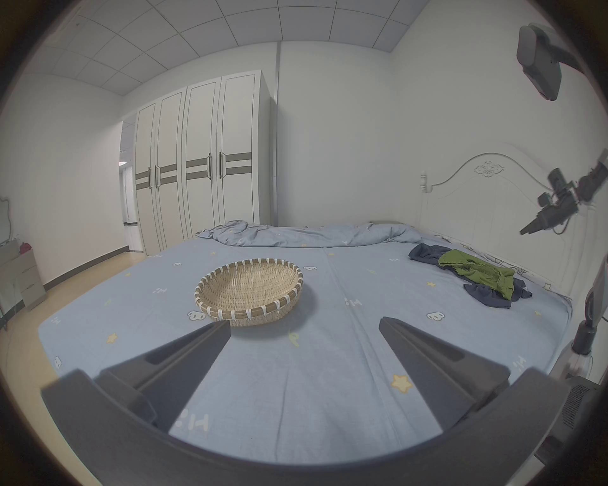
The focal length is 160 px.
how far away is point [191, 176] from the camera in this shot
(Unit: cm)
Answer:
Depth: 128.1 cm.
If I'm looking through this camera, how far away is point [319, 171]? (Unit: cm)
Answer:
I'd estimate 176.2 cm.
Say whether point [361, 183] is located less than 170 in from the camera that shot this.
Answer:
Yes.
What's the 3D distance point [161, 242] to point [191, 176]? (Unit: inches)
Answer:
Around 32.8 in.
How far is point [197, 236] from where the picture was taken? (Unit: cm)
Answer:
Maybe 113.4 cm.
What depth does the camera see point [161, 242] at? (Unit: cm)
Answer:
About 145.7 cm from the camera.
